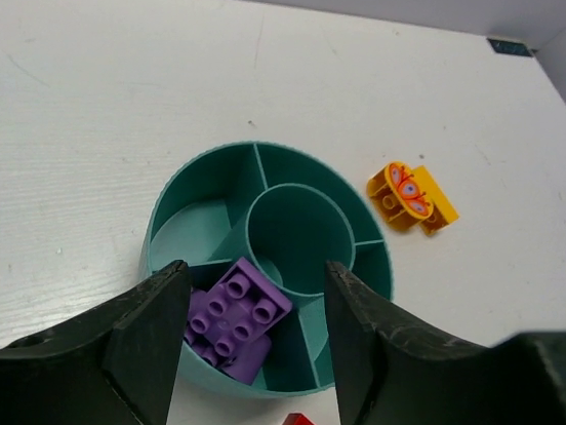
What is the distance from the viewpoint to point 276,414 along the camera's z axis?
27.7cm

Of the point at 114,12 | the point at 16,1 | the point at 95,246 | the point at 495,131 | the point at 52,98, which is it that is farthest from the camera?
the point at 495,131

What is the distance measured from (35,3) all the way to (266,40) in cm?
22.1

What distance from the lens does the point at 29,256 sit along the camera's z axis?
258 mm

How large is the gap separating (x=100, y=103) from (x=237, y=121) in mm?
119

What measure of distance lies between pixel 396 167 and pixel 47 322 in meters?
0.317

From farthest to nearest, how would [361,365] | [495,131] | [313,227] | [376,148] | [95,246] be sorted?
[495,131] → [376,148] → [95,246] → [313,227] → [361,365]

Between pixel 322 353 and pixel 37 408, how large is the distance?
9.53 inches

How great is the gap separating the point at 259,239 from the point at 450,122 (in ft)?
1.204

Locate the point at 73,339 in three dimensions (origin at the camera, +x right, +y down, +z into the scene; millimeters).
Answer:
(-39, 24, 73)

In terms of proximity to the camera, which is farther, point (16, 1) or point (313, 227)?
point (16, 1)

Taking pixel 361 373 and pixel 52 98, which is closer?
pixel 361 373

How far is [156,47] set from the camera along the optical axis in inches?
14.92

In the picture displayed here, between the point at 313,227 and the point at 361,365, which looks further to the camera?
the point at 313,227

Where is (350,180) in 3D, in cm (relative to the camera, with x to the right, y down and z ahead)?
(6.7, -3.2, 40.5)

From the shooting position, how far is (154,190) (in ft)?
1.034

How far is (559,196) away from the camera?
54.9 centimetres

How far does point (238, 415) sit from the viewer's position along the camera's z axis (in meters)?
0.267

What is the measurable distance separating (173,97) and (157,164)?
0.075 m

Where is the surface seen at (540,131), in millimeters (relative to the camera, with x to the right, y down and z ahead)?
(382, -119, 606)

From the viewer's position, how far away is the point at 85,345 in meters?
0.068

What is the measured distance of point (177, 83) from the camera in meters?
0.371

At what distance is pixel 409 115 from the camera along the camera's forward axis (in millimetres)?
492
